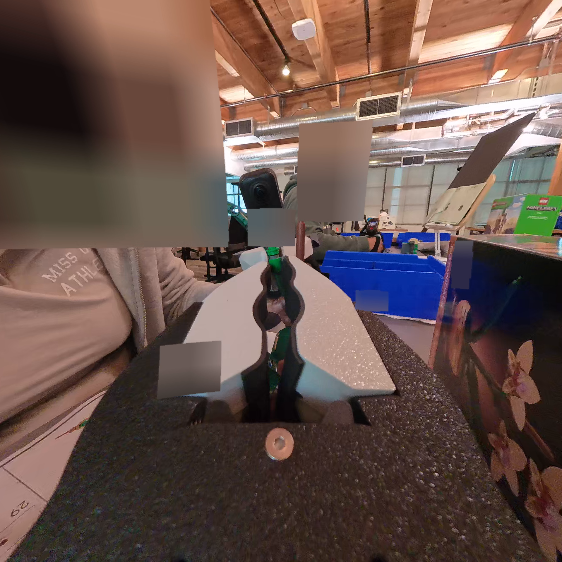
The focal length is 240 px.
- Would you say pixel (313, 44) is behind pixel (29, 312), depth-wise, from the camera's view?
A. No B. Yes
- B.
- Would you say pixel (466, 85) is behind pixel (349, 80), depth-wise, from the camera's view?
A. Yes B. No
- A.
- Would you say pixel (288, 7) is behind pixel (485, 45), depth-wise, from the camera's view?
A. No B. Yes
- A.
- Guess how far pixel (124, 336) is from the lens.
A. 2.1 m B. 0.6 m C. 1.2 m D. 0.3 m
- D.
- What's the 3D distance pixel (288, 7) to pixel (124, 336)?
A. 4.3 m B. 2.3 m
- A.
